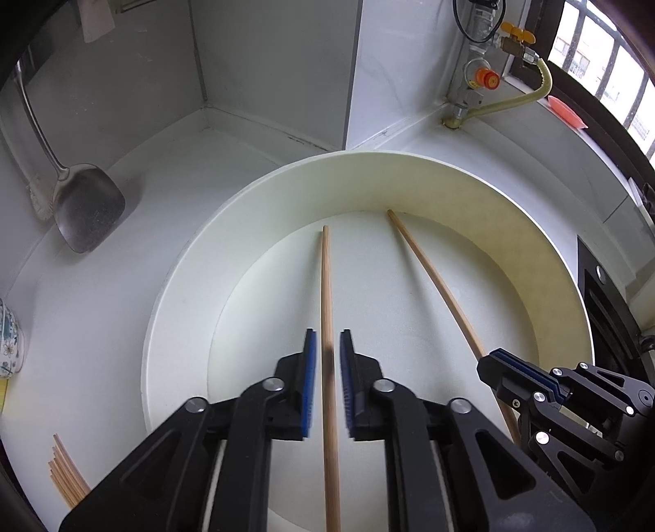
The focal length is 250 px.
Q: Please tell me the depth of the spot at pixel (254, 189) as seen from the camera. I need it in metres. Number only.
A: 0.143
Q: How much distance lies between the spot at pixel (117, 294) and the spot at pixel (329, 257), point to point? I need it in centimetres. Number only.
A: 21.6
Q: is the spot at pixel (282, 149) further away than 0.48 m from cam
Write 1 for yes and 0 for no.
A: 0
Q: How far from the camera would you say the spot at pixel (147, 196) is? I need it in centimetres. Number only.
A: 24.9
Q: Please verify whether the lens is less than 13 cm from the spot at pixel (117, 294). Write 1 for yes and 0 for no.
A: 0
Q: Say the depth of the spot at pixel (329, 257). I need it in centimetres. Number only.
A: 18.5
